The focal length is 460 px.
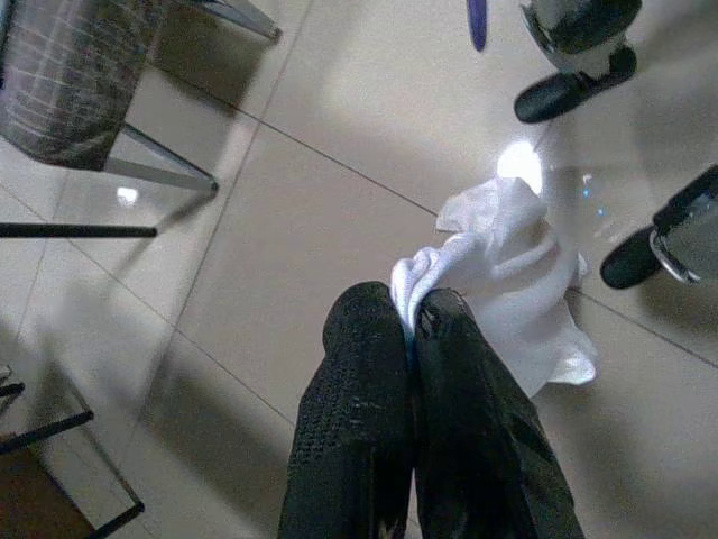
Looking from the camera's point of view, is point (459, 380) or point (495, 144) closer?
point (459, 380)

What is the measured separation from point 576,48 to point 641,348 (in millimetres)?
513

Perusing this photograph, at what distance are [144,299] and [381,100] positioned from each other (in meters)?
0.733

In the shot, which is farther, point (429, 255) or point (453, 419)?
point (429, 255)

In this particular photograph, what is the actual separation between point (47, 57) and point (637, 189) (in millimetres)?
923

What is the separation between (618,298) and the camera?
2.441 feet

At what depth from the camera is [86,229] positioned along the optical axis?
0.919 meters

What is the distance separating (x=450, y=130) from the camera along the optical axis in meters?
0.839

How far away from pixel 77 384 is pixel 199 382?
400 mm

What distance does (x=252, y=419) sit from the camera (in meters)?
1.012

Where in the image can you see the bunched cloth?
(505, 271)

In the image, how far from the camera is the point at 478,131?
2.686 ft

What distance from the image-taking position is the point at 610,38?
456 millimetres

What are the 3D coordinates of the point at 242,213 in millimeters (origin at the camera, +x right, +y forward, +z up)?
(-272, 1000, 125)

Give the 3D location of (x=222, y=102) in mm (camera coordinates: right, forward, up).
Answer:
(-323, 1012, 377)

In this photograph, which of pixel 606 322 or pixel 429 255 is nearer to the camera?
pixel 429 255

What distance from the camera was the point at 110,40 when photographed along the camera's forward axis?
2.272ft

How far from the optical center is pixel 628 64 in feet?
2.246
